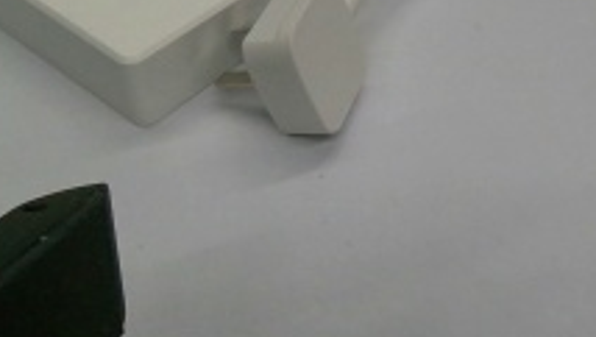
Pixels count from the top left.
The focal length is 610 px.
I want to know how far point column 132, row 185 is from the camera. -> 17 cm.
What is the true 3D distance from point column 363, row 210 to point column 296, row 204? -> 2 cm.
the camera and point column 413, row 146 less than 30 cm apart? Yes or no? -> Yes.
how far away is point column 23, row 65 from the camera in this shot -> 20 cm.
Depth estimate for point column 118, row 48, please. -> 17 cm.
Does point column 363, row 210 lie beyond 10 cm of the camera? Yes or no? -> Yes.
